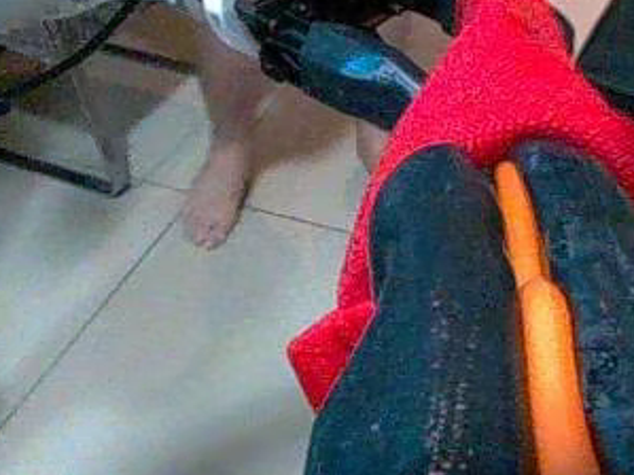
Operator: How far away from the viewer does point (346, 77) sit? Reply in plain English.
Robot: 27.2 centimeters from the camera.
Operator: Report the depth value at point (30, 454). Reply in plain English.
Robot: I'd estimate 109.8 centimeters.
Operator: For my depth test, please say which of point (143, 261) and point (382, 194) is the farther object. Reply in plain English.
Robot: Point (143, 261).
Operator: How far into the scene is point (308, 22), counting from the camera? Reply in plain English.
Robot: I'd estimate 29.2 centimeters.
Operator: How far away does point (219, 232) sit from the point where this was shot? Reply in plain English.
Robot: 130.2 centimeters or so.
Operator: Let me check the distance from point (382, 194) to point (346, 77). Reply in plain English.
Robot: The distance is about 18.9 centimeters.
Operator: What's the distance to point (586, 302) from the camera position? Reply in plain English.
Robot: About 6.4 centimeters.
